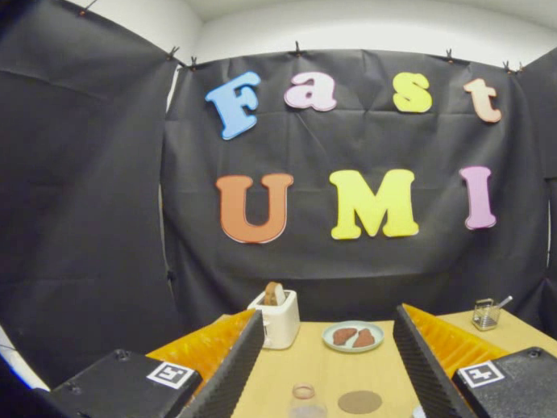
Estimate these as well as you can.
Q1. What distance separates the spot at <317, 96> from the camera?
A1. 102.0 centimeters.

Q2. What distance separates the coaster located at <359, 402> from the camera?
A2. 39.5 centimeters.

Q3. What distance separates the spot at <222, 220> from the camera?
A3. 104.3 centimeters.

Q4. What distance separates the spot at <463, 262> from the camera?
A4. 84.8 centimeters.

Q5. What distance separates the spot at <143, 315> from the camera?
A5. 87.6 centimeters.

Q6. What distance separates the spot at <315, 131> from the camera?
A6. 100.8 centimeters.

